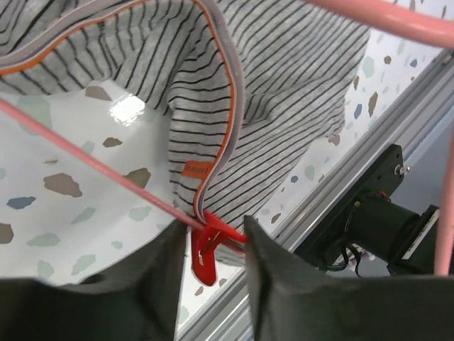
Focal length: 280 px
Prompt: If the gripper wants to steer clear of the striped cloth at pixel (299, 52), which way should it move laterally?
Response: Left.

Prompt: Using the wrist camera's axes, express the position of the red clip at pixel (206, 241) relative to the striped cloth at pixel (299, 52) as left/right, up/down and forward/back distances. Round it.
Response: Left: 2 inches; down: 5 inches; back: 2 inches.

